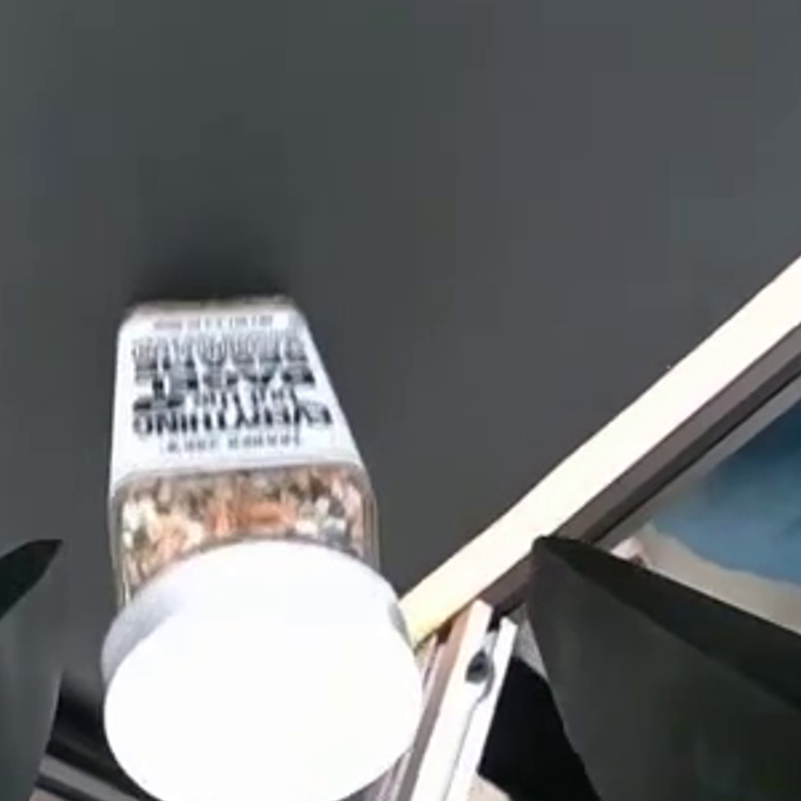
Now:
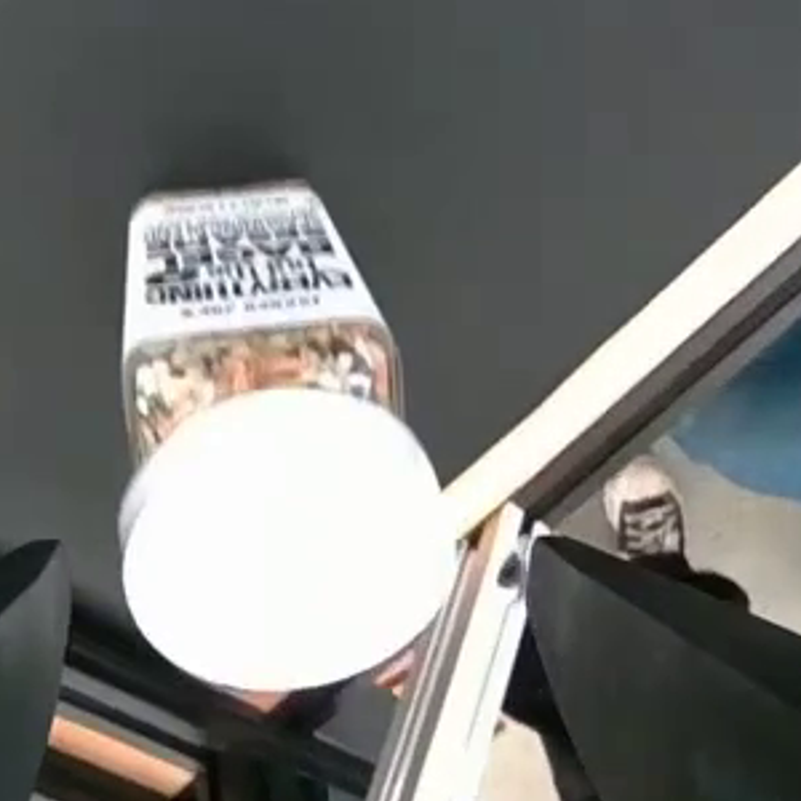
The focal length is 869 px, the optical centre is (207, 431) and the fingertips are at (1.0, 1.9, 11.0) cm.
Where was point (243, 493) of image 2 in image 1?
[223, 640]
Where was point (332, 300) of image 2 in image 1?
[312, 439]
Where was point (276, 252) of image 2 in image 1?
[259, 380]
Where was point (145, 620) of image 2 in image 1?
[120, 753]
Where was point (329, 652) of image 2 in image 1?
[301, 781]
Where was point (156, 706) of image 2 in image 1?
[124, 792]
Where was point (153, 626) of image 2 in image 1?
[130, 761]
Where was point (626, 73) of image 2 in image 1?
[600, 204]
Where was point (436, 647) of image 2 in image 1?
[406, 744]
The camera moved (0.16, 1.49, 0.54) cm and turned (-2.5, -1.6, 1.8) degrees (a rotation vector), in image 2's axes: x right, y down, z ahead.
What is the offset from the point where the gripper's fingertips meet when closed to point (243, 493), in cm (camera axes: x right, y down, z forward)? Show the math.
In image 1: (223, 640)
Lens distortion: small
Without the rotation = (223, 640) rotated by (2.5, 1.6, -1.8) degrees = (253, 599)
Parallax in y = 599 − 493 = 106 px
Pixels from centre = 599 − 431 = 168 px
Depth = (focal length × move down − pixels from centre × move ahead) / parallax = (869 × 1.49 − 168 × 0.54) / 106 = (1294.81 − 90.72) / 106 = 1204.09 / 106 = 11.4 cm
Right of the camera = (x − centre x) × depth / focal length = (243 − 207) × 11.4 / 869 = 0.5 cm
Down from the camera = (y − centre y) × depth / focal length = (493 − 431) × 11.4 / 869 = 0.8 cm
From the fingertips = (right, down, depth) − fingertips = (0.5, 0.8, 11.4) − (1.0, 1.9, 11.0) = (-0.5, -1.1, 0.4) cm
Between the fingers? maybe
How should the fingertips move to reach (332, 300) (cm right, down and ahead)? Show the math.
In image 1: (312, 439)
Lens distortion: small
Without the rotation = (312, 439) rotated by (2.5, 1.6, -1.8) degrees = (336, 397)
Parallax in y = 397 − 300 = 97 px
Pixels from centre = 397 − 431 = -34 px
Depth = (focal length × move down − pixels from centre × move ahead) / parallax = (869 × 1.49 − (-34) × 0.54) / 97 = (1294.81 − (-18.36)) / 97 = 1313.17 / 97 = 13.5 cm
Right of the camera = (x − centre x) × depth / focal length = (332 − 207) × 13.5 / 869 = 1.9 cm
Down from the camera = (y − centre y) × depth / focal length = (300 − 431) × 13.5 / 869 = -2.0 cm
From the fingertips = (right, down, depth) − fingertips = (1.9, -2.0, 13.5) − (1.0, 1.9, 11.0) = (0.9, -3.9, 2.5) cm
Between the fingers? no
